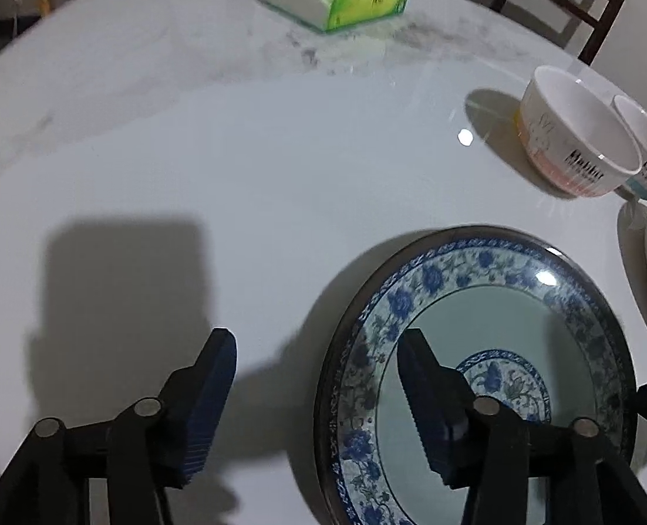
- est. distance the spot at pixel [130, 73] to the blue floral plate located at [481, 314]: 301 mm
- est. distance the spot at pixel [355, 78] to the spot at pixel [600, 302]: 240 mm
- est. distance the spot at pixel [69, 205] to the spot at pixel [437, 27]: 407 mm
- est. distance the spot at pixel [425, 88] to the spot at pixel [442, 418]: 273 mm
- farther target (the spot at pixel [69, 205], the spot at pixel [130, 73]): The spot at pixel [130, 73]
- lens-to-blue floral plate located at [481, 314] distance: 174 mm
- distance camera to the spot at pixel [425, 88]: 270 mm
